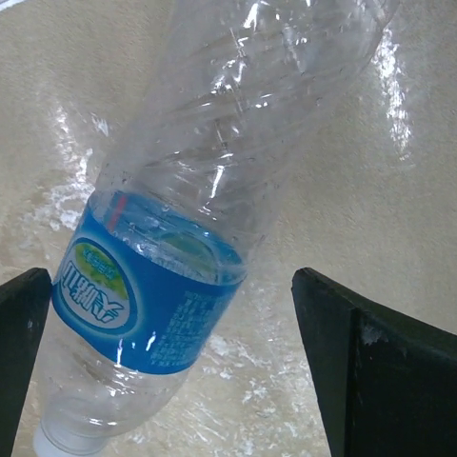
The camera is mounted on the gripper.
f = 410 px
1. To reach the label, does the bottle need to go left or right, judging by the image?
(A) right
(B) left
B
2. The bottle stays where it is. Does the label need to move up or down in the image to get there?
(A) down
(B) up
B
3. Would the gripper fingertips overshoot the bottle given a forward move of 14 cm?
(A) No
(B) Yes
B
